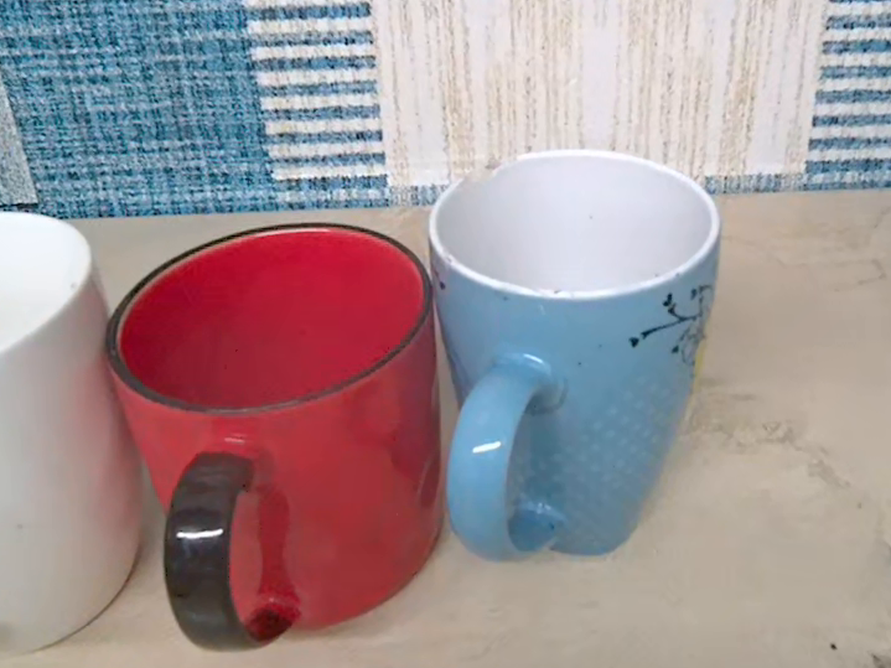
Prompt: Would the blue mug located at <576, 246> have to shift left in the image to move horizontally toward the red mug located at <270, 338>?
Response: Yes.

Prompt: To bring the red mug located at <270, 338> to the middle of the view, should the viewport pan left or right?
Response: Left.

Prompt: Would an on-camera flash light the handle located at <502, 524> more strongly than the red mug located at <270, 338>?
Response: Yes.

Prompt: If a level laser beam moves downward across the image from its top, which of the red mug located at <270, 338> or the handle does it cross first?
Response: The red mug.

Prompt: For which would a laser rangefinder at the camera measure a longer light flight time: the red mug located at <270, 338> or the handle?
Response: The red mug.

